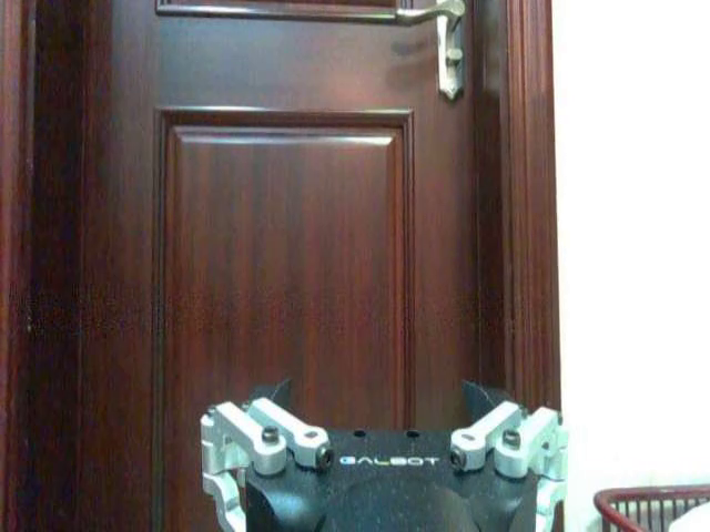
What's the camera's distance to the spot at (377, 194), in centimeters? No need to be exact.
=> Roughly 64 cm
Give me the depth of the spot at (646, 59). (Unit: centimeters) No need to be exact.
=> Roughly 58 cm
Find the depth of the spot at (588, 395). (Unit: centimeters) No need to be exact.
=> Roughly 54 cm
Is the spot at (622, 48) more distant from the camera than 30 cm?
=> Yes
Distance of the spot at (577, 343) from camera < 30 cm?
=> No
